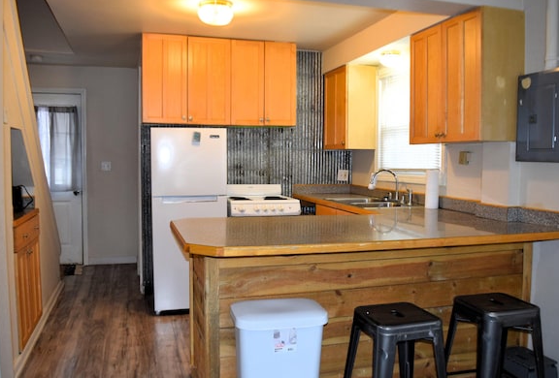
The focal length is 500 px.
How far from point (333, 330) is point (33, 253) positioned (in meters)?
2.36

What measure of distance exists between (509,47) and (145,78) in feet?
9.58

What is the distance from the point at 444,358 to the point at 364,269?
0.54m

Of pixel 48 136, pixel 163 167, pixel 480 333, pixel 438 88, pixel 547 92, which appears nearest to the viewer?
pixel 480 333

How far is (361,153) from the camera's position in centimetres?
510

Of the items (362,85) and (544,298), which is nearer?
(544,298)

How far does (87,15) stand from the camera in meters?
3.88

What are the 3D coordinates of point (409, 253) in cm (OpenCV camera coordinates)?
(66, 33, 254)

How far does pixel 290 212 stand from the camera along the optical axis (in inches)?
175

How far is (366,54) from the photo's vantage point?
4.19 metres

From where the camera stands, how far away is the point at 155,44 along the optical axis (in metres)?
4.38

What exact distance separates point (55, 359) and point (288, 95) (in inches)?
116

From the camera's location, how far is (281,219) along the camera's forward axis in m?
2.99

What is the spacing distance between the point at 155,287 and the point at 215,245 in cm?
233

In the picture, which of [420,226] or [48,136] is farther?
[48,136]

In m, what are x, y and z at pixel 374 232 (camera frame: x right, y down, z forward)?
(0.47, 0.22, 2.49)

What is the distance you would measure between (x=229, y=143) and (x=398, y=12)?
81.6 inches

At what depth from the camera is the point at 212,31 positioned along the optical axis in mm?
4343

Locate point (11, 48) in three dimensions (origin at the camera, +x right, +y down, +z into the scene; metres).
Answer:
(-1.69, -0.88, 3.19)

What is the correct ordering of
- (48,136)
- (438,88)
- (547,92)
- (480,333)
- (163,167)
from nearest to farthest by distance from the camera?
1. (480,333)
2. (547,92)
3. (438,88)
4. (163,167)
5. (48,136)

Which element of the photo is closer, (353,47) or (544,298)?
(544,298)

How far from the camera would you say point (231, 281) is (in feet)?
7.53

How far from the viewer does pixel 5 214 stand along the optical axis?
8.60 ft
